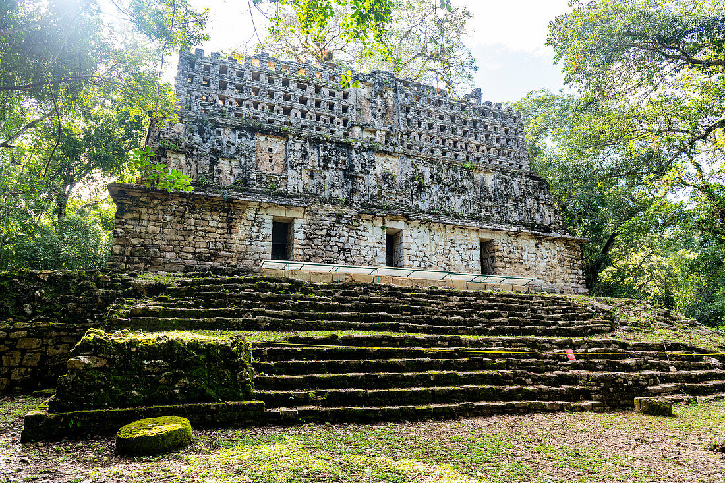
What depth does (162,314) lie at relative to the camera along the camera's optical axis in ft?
22.3

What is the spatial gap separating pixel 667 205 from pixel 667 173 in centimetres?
152

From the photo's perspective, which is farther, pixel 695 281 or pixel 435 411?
pixel 695 281

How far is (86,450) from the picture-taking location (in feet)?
11.7

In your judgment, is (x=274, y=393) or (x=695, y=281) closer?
(x=274, y=393)

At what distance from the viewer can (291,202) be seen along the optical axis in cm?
1269

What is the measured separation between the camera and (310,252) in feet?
41.7

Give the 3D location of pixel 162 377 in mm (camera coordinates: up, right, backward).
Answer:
(-1468, -2162, -4340)

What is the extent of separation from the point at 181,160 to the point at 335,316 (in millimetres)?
7550

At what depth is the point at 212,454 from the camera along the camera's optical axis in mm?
3508

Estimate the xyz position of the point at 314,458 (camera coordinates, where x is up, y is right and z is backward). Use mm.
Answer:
(-1907, -419, -3520)

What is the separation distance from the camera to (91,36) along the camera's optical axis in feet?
27.1

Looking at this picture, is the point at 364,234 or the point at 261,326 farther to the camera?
the point at 364,234

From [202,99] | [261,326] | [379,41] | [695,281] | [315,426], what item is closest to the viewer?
[315,426]

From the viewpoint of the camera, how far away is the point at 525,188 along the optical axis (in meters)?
17.1

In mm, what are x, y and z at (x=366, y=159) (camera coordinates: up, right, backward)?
(3001, 156, -14625)

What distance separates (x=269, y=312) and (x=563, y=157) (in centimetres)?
1574

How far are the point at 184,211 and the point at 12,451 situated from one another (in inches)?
346

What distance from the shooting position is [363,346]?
6.38m

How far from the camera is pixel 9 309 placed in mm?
7086

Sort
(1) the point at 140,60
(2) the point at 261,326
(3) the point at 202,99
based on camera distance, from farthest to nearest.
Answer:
(3) the point at 202,99 > (1) the point at 140,60 > (2) the point at 261,326

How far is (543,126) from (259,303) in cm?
1933

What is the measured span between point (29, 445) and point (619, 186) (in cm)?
1843
